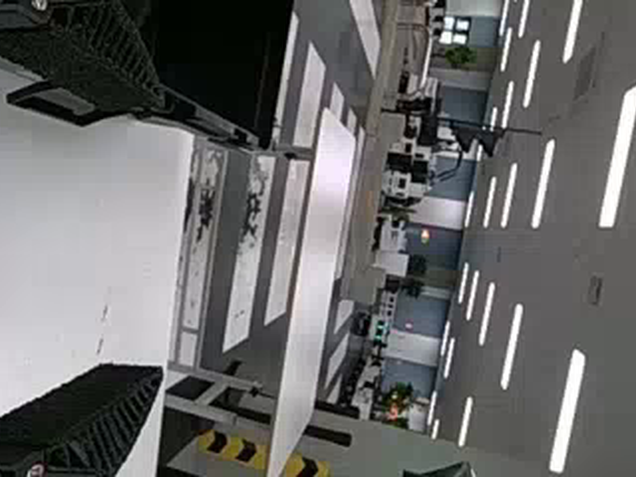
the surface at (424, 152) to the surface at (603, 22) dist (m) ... 5.12
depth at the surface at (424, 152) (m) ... 9.95
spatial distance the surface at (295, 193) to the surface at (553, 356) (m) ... 3.36
